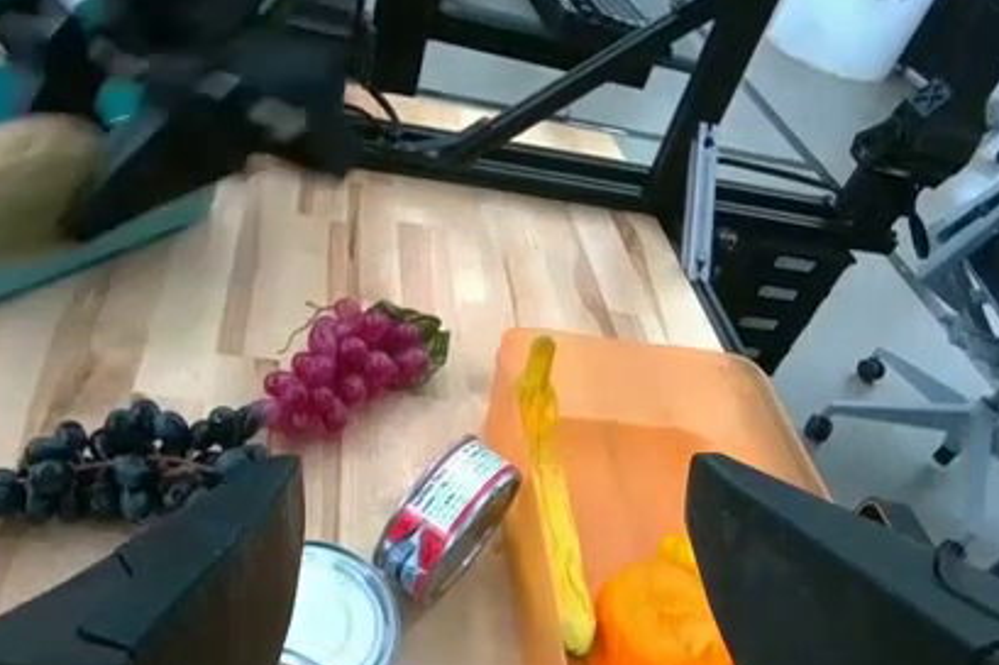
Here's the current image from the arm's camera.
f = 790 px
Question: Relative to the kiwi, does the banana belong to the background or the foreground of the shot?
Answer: the background

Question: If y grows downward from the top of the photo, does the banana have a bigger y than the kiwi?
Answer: yes

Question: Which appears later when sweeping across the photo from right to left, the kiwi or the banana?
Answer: the kiwi

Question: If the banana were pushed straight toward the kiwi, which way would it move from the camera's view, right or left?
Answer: left

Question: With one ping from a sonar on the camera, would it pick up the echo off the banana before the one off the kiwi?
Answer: no

